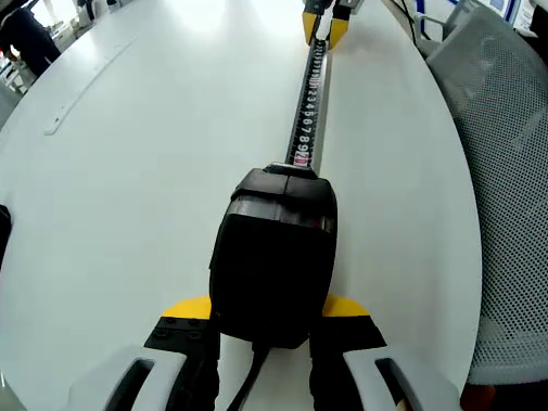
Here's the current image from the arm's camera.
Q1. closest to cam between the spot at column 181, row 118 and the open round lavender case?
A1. I can't spot any open round lavender case.

Q2. Find the depth of the tape measure case.
A2. Roughly 7.3 cm.

